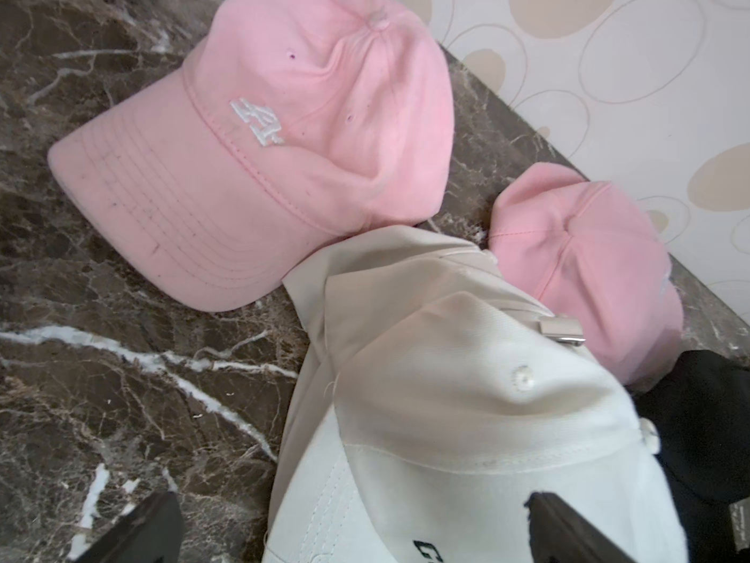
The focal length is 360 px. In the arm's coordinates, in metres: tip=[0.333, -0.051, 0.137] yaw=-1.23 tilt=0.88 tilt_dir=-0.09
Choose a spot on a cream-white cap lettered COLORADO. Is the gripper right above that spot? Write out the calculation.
Cream-white cap lettered COLORADO: pixel (471, 415)
Going straight down, the gripper lands at: (251, 465)
Gap right in the image ≈ 0.059 m
Gap up in the image ≈ 0.024 m
Image right, in the arm's axes = (cos(yaw), sin(yaw)) = (cos(-1.23), sin(-1.23)) = (0.334, -0.942)
Image up, in the arm's axes = (-sin(yaw), cos(yaw)) = (0.942, 0.334)
Move = gap right × image right + gap up × image up = 0.059 × (0.334, -0.942) + 0.024 × (0.942, 0.334) = (0.042, -0.048) m
Goal = tip + move = (0.333, -0.051) + (0.042, -0.048) = (0.375, -0.099) m
Length of the move = √(0.042² + (-0.048)²) = 0.064 m
Lined up (within 0.02 m)? 0.064 ≥ 0.02, so no
